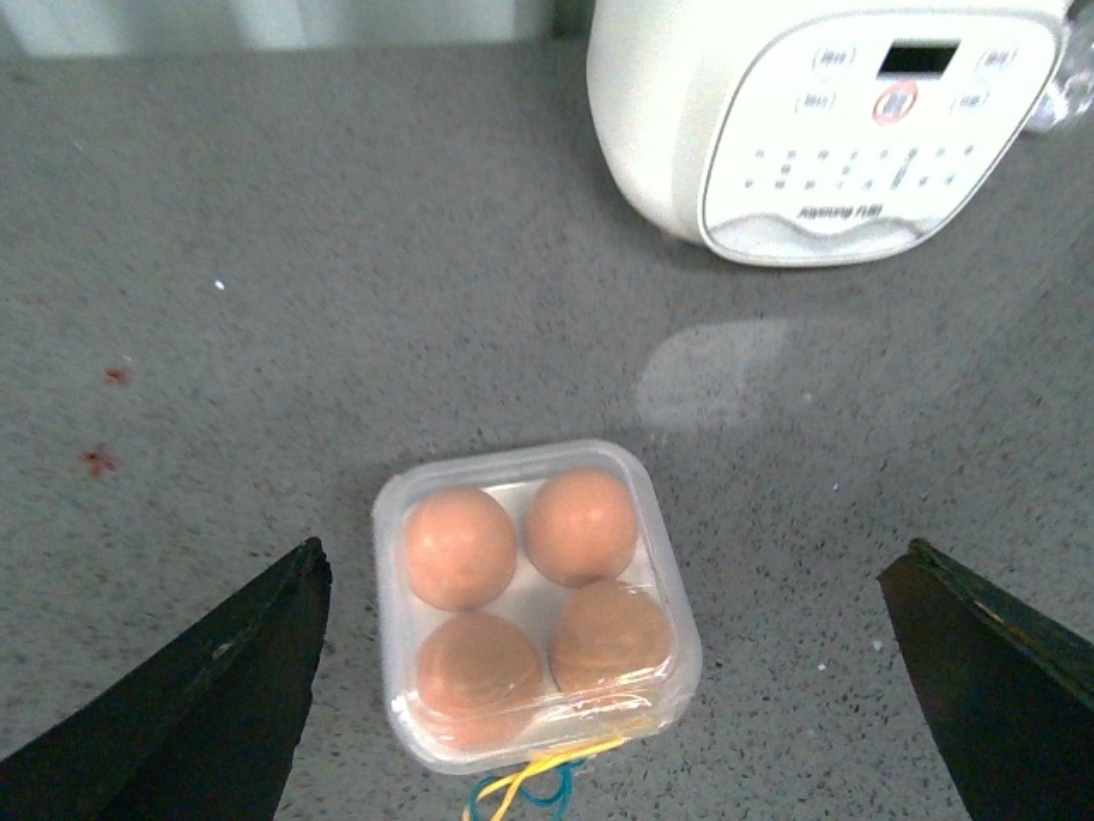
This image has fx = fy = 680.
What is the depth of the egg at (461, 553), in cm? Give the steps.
Actual size ≈ 4.0 cm
Edge pixels: (461, 488), (461, 609)
Apparent size = 609 - 488 = 121 px
Distance = focal length * actual size / apparent size = 680 * 4.0 / 121 = 22.5 cm
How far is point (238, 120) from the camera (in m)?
0.446
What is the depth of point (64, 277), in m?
0.355
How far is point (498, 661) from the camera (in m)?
0.207
